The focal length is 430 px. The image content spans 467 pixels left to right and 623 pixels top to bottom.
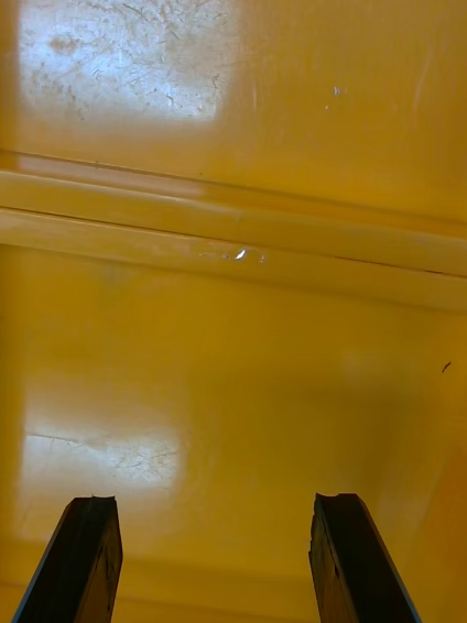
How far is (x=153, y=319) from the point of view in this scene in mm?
253

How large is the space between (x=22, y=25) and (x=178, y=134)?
0.093 metres

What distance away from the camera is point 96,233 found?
0.174 m

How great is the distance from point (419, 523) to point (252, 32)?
317 mm

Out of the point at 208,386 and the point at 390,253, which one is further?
the point at 208,386

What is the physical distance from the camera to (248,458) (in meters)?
0.282

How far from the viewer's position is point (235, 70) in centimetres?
21.4

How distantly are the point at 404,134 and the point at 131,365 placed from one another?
7.82 inches

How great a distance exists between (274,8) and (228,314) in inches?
6.19

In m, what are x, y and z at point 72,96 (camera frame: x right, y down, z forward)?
(-0.083, -0.111, 0.217)

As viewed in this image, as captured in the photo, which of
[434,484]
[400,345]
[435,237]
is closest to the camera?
[435,237]

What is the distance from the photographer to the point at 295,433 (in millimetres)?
276

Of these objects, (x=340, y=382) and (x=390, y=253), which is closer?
(x=390, y=253)

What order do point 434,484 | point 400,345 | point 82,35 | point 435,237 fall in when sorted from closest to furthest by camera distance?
point 435,237, point 82,35, point 400,345, point 434,484

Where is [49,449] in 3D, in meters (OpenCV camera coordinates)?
(-0.121, 0.091, 0.280)

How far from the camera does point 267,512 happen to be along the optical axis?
0.295 metres

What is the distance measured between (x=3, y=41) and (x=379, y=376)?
27.4cm

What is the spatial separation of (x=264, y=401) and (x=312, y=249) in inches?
4.88

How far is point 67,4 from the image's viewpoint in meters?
0.205

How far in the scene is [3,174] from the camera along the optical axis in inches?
6.48

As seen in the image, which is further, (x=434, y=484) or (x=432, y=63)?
(x=434, y=484)

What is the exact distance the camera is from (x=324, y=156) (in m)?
0.227

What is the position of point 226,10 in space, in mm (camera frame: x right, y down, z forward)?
(-4, -146, 206)
